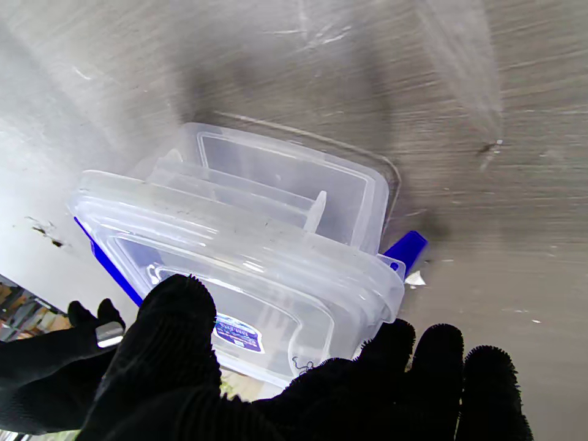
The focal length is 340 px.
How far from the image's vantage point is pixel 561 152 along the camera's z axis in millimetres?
125

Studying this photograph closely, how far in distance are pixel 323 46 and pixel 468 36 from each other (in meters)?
0.049

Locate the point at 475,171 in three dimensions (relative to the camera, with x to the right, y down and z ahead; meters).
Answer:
(0.079, -0.021, 0.144)

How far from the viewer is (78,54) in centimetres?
17.8

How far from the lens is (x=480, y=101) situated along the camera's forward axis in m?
0.122

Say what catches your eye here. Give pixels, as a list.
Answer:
- clear lid (239, 288)

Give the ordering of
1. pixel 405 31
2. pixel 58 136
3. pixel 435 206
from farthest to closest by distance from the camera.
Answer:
pixel 58 136, pixel 435 206, pixel 405 31

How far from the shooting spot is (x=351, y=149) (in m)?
0.160

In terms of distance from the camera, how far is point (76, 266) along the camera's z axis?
0.502 meters

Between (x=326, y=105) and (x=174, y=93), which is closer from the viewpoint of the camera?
(x=326, y=105)

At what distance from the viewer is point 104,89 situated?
191 millimetres

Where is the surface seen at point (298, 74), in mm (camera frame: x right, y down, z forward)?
(2, -60, 140)

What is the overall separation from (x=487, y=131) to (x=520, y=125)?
0.035 ft

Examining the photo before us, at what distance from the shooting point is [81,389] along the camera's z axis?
0.235m

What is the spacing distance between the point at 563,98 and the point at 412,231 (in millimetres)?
89

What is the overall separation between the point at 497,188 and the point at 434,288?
10.0 cm

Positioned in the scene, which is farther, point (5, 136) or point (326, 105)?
point (5, 136)

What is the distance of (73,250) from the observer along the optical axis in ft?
1.491
